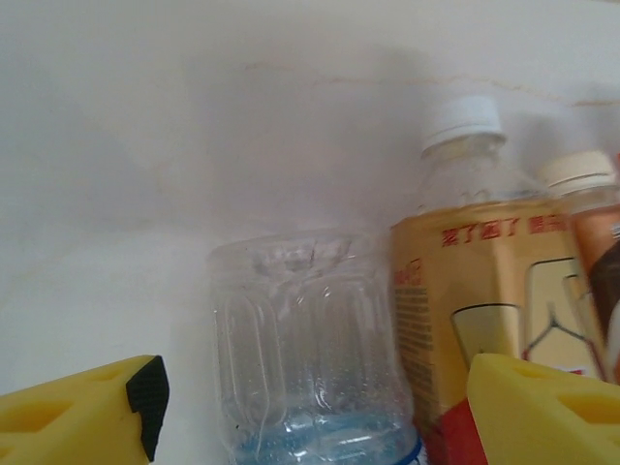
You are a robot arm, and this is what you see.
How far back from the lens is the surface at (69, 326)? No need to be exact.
6 in
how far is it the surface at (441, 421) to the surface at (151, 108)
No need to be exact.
7 in
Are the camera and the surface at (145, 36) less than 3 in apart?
no
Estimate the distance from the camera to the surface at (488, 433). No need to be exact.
3 in
